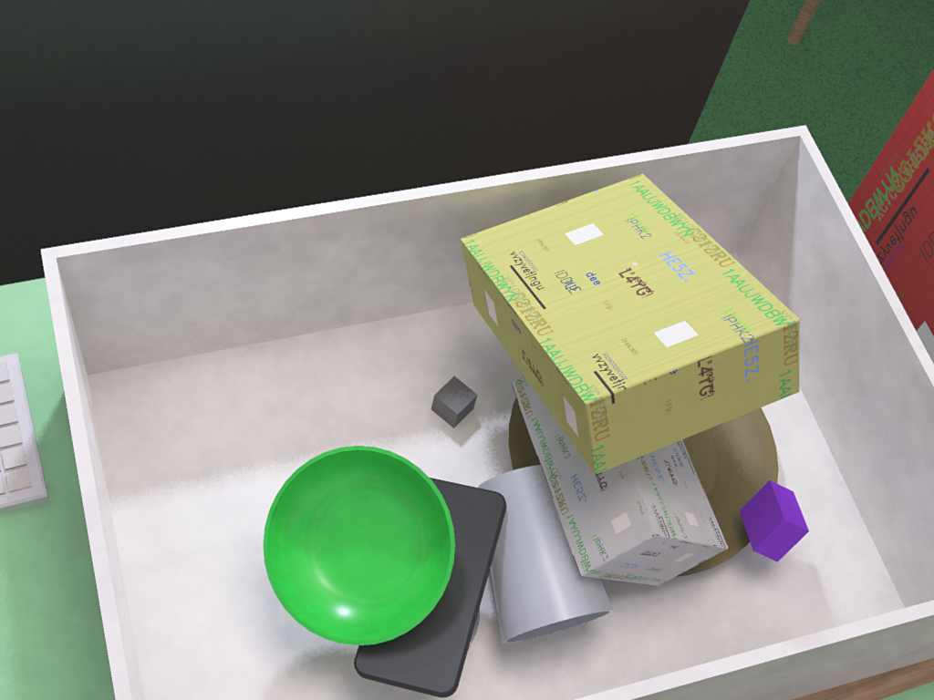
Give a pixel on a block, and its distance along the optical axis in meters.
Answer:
(773,520), 0.952 meters

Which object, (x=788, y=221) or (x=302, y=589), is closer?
(x=302, y=589)

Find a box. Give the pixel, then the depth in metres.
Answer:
(631, 321), 0.837 metres

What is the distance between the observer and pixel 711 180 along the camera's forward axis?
1039 mm

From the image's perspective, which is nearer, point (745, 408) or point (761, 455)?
point (745, 408)

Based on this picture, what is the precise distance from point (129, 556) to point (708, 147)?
1.794 ft

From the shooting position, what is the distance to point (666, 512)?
2.915ft

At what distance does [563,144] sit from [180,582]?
0.696 metres

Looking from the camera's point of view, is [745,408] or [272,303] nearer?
[745,408]

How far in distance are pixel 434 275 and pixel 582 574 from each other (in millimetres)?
288

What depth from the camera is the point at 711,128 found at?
2.521 m

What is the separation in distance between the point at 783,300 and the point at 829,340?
7.4 centimetres

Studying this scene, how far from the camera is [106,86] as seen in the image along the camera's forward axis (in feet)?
3.658

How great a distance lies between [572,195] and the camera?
39.27 inches

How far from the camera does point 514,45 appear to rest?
48.73 inches

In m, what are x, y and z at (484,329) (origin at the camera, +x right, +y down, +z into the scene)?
(0.015, -0.018, 1.086)

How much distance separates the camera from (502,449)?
1030 mm

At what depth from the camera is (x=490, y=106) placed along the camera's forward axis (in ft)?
4.293

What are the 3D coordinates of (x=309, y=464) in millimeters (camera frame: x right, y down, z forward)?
(-108, 79, 870)
